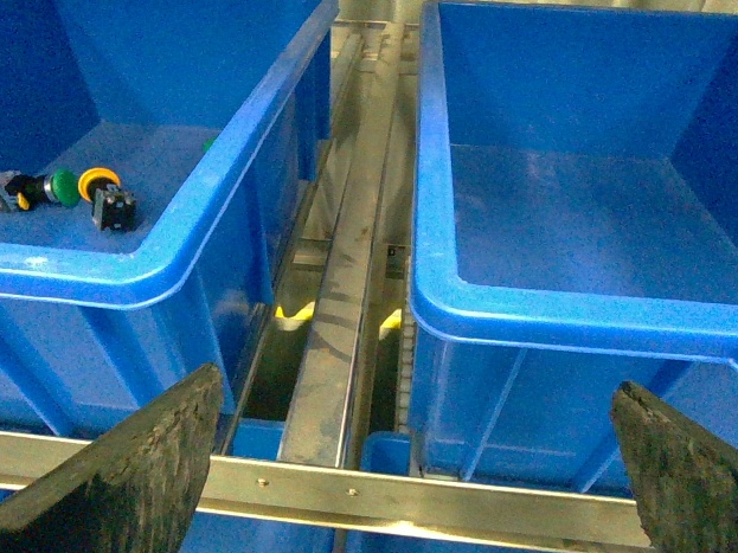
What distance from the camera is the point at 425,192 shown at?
23.0 centimetres

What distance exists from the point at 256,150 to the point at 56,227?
12.06 inches

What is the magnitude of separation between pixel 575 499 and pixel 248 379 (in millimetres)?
216

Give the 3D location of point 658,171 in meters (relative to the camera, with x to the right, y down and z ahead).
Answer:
(0.367, -0.134, 0.595)

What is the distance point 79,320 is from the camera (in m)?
0.215

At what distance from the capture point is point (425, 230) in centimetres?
20.7

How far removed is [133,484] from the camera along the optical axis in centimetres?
6.9

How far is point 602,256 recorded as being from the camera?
475mm

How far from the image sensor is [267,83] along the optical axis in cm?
32.6

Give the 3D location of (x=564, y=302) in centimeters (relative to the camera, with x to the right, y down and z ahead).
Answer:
(7.2, 1.0, 17.3)

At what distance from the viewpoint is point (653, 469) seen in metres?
0.085

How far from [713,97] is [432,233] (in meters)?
0.525

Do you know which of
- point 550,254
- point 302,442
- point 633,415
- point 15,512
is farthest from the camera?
point 550,254

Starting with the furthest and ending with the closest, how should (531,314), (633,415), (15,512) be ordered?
(531,314) → (633,415) → (15,512)

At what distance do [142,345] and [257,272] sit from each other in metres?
0.142

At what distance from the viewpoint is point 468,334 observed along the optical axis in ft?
0.574

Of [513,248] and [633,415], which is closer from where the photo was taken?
[633,415]

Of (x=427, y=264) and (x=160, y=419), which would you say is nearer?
(x=160, y=419)

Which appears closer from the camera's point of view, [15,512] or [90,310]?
[15,512]

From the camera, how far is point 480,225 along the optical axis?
20.18 inches

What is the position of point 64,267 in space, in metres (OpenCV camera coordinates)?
(-0.119, -0.004, 0.183)

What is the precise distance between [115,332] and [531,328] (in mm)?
184

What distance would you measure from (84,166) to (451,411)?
0.526 metres
